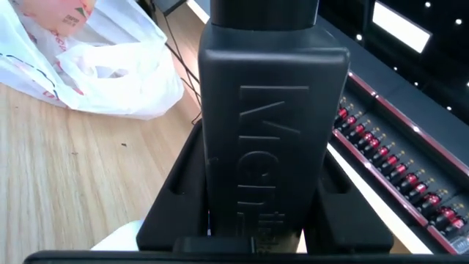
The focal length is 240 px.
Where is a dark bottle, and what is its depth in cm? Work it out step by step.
Pixel: (409, 182)
Edge pixels: (399, 191), (422, 169)
Span in the image = √((422 - 399)² + (191 - 169)²) = 32 px
Actual span ≈ 21.1 cm
Distance = focal length · actual span / span in the image = 240 · 21.1 / 32 = 158.2 cm
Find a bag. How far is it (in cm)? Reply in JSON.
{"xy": [101, 70], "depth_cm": 29.2}
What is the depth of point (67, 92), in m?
0.20
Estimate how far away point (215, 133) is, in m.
0.07
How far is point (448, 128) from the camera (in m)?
1.67
